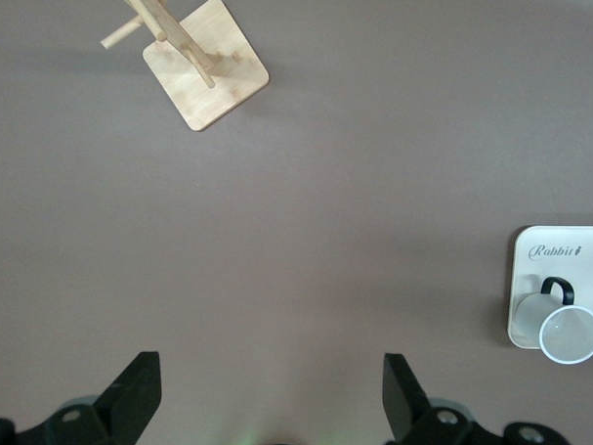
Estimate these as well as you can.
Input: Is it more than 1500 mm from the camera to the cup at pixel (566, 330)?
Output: No.
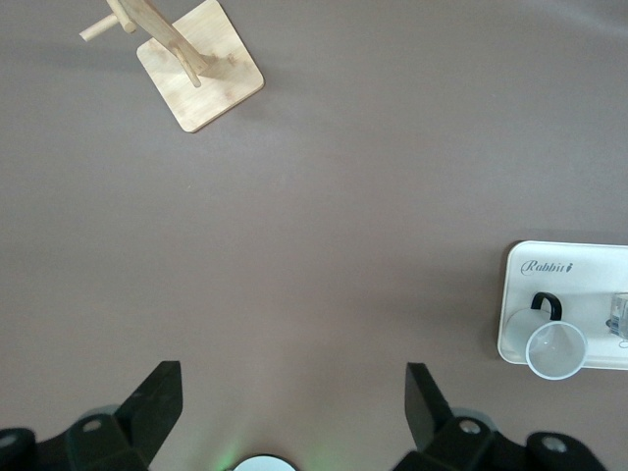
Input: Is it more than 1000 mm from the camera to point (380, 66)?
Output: No.
